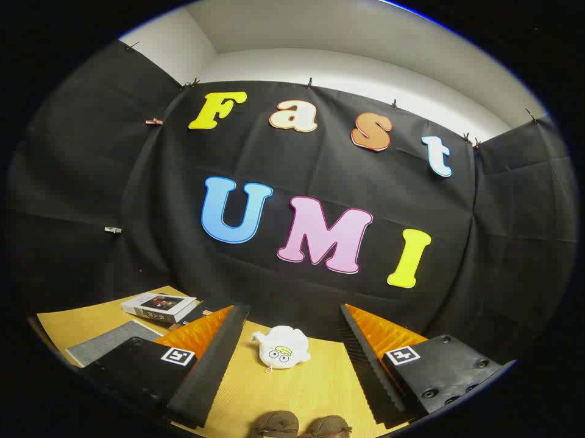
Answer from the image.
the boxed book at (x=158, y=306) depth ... 50.4 cm.
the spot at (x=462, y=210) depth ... 79.9 cm.
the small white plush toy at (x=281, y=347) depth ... 46.1 cm.
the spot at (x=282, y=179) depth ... 89.4 cm.
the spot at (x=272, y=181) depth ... 89.7 cm.
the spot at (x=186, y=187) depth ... 92.5 cm.
